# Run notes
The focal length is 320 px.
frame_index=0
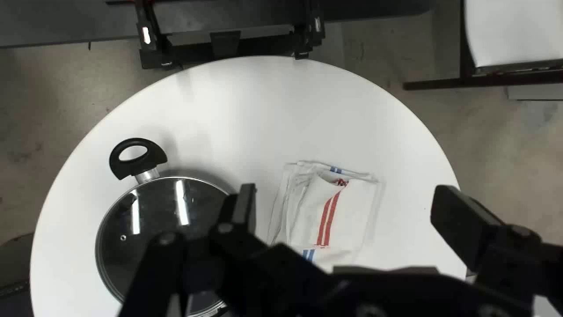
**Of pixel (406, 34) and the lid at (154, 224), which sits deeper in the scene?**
pixel (406, 34)

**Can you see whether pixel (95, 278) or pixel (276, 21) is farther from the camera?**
pixel (95, 278)

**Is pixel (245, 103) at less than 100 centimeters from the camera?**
yes

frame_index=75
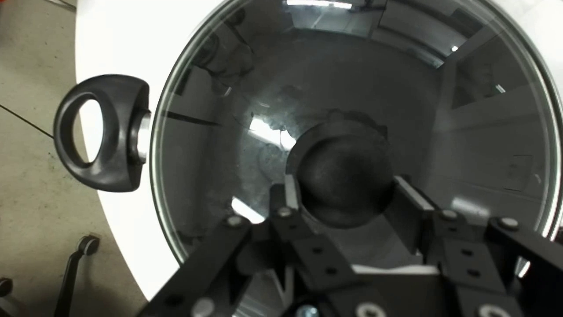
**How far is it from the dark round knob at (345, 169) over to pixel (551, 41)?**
24.4 centimeters

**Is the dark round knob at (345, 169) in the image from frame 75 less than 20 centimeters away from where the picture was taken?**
yes

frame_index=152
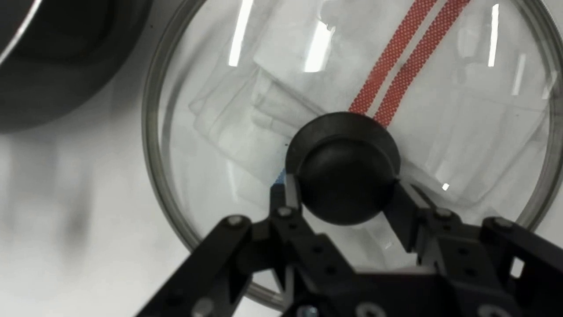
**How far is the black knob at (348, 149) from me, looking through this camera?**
15.5 centimeters

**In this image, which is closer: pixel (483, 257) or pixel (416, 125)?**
pixel (483, 257)

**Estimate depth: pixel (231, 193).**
23.4 centimeters

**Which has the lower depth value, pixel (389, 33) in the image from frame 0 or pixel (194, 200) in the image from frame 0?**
pixel (194, 200) in the image from frame 0

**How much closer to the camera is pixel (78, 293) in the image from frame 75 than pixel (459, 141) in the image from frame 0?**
34.0 centimeters

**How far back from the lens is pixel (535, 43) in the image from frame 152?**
19.3 centimeters

